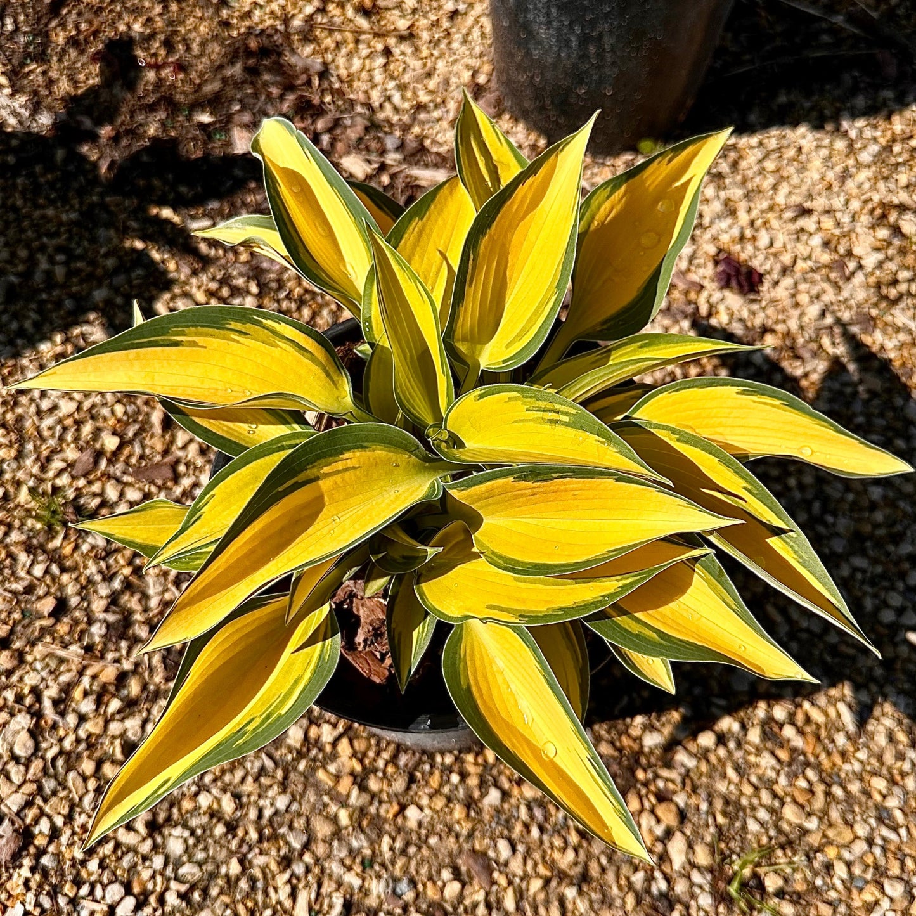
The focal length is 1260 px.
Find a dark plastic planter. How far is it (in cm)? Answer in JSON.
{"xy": [389, 703], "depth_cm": 66.3}
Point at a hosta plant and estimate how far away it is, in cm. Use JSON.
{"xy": [464, 464], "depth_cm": 56.1}
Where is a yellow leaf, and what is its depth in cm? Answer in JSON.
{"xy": [212, 362], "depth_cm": 56.8}
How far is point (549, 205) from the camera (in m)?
0.567
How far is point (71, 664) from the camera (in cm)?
78.9
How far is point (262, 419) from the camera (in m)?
0.626
